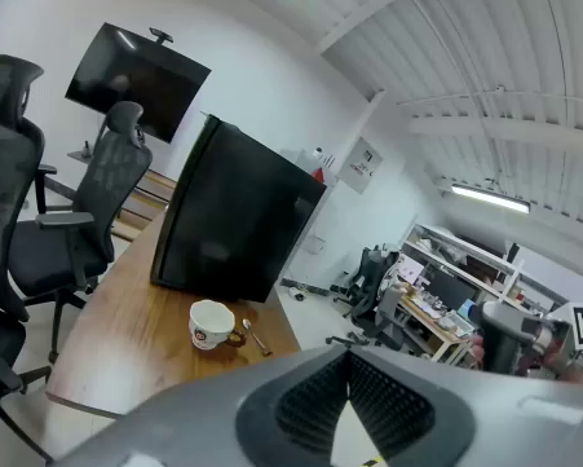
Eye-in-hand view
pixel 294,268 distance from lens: 2.45 m
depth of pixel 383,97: 2.05 m
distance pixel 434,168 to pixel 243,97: 3.18 m
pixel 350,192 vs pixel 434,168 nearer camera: pixel 350,192
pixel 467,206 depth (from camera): 2.76 m
